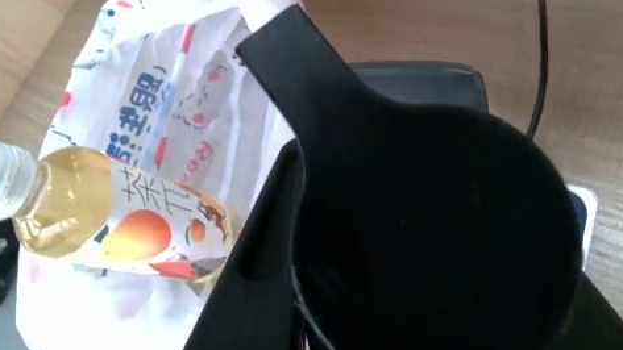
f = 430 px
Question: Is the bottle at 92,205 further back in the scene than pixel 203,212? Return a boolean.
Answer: false

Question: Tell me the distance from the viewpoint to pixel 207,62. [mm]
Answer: approximately 427mm

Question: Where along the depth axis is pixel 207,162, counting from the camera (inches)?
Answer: approximately 15.7in

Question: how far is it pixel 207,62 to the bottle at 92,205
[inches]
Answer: approximately 8.5in

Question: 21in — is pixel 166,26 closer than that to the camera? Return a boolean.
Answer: true

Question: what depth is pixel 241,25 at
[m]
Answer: approximately 0.416m

